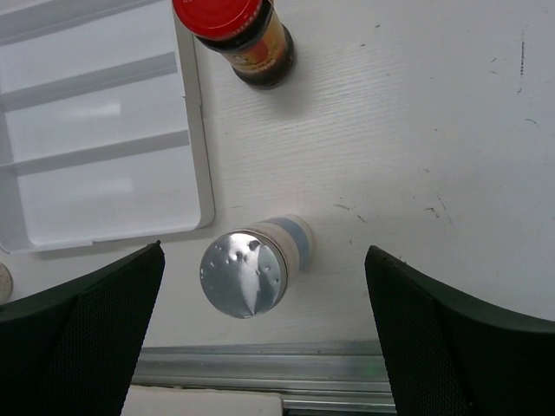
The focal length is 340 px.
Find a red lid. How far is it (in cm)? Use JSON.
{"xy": [212, 19], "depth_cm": 22.9}
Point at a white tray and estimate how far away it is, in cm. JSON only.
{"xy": [105, 162], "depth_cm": 40.3}
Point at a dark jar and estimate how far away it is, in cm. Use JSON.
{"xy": [245, 30], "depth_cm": 23.4}
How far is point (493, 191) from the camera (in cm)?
31.8
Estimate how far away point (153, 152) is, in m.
0.388
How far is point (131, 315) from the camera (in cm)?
11.7
